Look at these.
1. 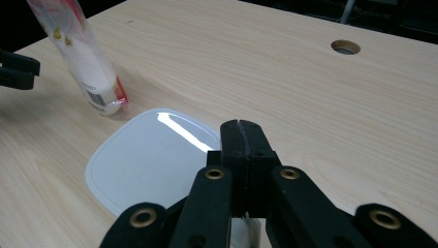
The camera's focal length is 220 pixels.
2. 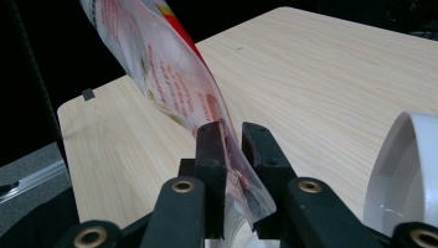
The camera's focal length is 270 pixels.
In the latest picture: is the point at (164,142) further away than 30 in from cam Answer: no
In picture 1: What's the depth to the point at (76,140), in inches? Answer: 12
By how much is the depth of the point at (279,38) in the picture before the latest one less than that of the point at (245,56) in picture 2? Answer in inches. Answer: 4
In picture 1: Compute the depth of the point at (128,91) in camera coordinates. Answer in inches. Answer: 14
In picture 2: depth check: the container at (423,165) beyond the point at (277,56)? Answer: no
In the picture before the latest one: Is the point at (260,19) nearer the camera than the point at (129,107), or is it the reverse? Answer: point at (129,107)
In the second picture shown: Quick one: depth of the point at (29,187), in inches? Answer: 48
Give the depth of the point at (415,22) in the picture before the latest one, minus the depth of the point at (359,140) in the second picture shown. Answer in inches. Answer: 19
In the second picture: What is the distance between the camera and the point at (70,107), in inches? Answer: 20
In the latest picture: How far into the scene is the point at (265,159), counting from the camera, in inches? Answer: 3
